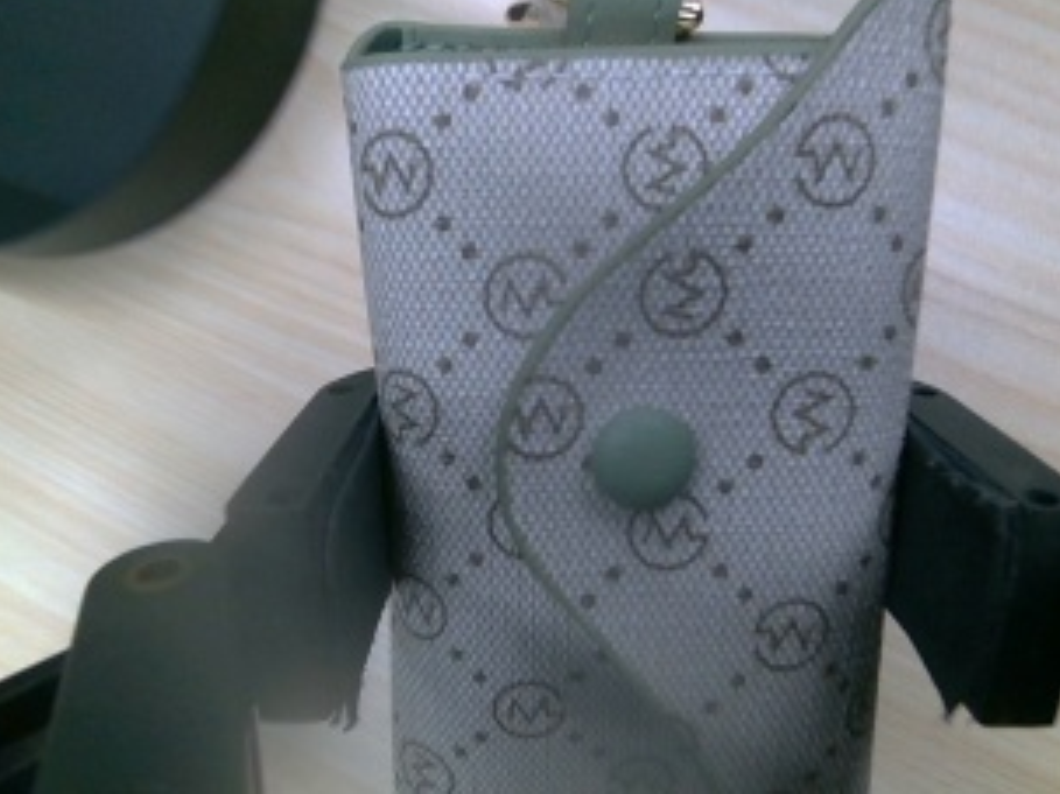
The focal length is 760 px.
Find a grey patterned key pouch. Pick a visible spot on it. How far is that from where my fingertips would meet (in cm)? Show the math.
Where the fingertips would meet: at (615, 418), depth ≈ 11.2 cm
Grey patterned key pouch: at (645, 194), depth ≈ 7.0 cm
Forward = object depth - fingertip depth = 7.0 - 11.2 = -4.2 cm
Right of the fingertips ≈ 0.0 cm
Down from the fingertips ≈ -2.3 cm
Distance = √(forward² + right² + down²) = √((-4.2)² + 0.0² + (-2.3)²) = 4.8 cm
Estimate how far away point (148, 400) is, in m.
0.181
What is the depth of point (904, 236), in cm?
7.2
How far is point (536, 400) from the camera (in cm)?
7.6
